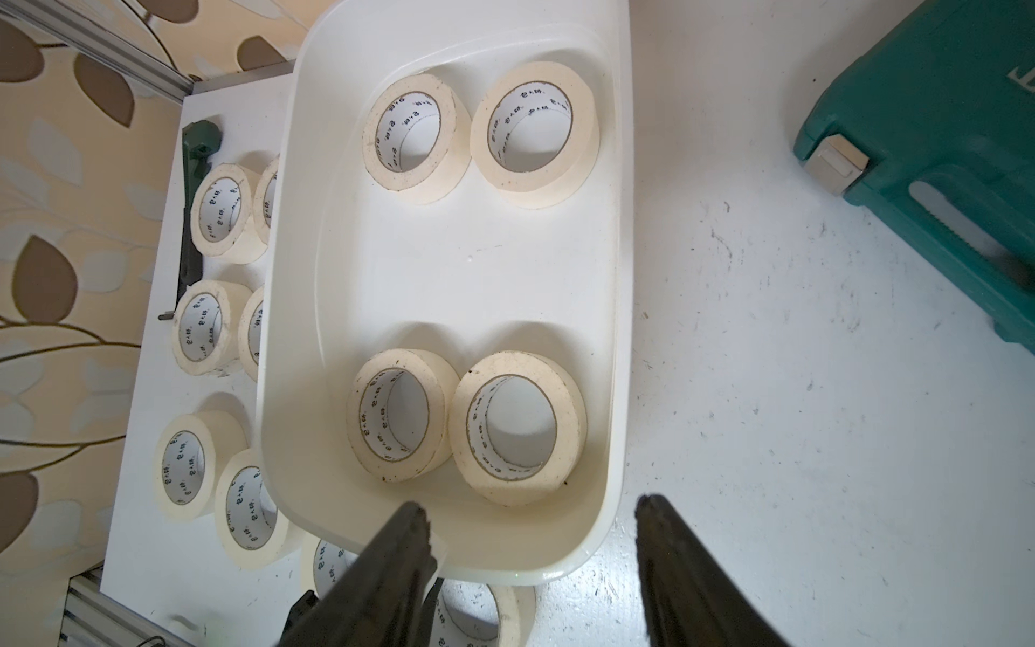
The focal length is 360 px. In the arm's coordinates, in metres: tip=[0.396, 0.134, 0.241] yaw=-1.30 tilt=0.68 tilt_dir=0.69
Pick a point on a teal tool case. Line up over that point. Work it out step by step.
Teal tool case: pixel (952, 140)
Spot straight below the gripper: (611, 422)
Gap right in the image ≈ 0.212 m
Gap up in the image ≈ 0.168 m
Image right, in the arm's axes = (cos(yaw), sin(yaw)) = (cos(-1.30), sin(-1.30)) = (0.267, -0.964)
Image up, in the arm's axes = (-sin(yaw), cos(yaw)) = (0.964, 0.267)
Move = gap right × image right + gap up × image up = 0.212 × (0.267, -0.964) + 0.168 × (0.964, 0.267) = (0.219, -0.160) m
Target = tip + move = (0.396, 0.134) + (0.219, -0.160) = (0.615, -0.026) m
Length of the move = √(0.219² + (-0.160)²) = 0.271 m
Lined up already (within 0.02 m)? 0.271 ≥ 0.02, so no
